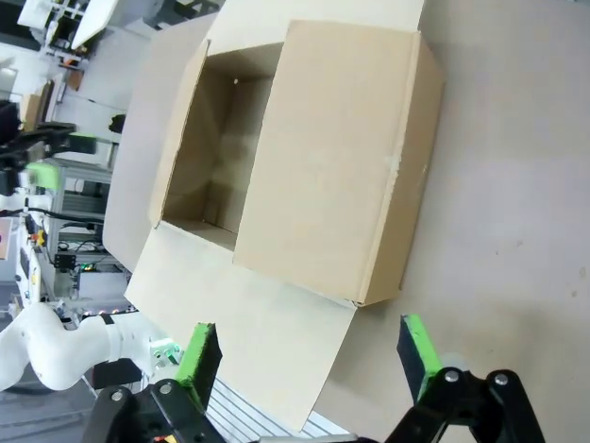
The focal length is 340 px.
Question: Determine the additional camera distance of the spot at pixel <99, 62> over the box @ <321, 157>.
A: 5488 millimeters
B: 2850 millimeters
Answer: B

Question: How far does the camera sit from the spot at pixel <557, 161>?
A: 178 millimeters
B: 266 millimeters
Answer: B

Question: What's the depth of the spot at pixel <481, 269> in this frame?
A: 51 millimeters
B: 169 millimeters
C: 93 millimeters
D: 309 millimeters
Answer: D

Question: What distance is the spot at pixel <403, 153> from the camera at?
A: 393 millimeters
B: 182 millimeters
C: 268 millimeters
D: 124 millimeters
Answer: C

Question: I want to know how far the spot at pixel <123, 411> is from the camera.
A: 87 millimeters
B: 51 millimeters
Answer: A

